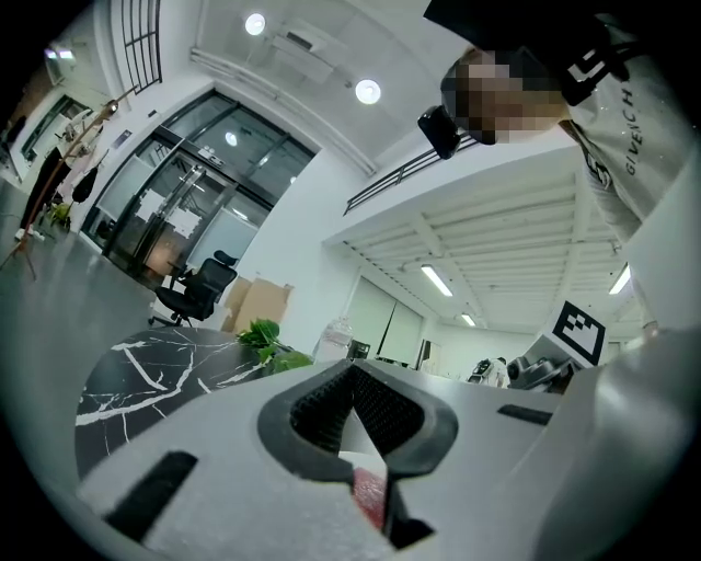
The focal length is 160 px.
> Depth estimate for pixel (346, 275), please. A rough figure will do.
3.84 m.
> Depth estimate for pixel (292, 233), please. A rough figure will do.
3.10 m.
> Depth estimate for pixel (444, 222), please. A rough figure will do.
2.11 m.
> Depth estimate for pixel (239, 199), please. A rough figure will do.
2.79 m.
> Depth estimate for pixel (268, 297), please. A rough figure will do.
2.73 m.
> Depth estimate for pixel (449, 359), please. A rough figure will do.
5.19 m.
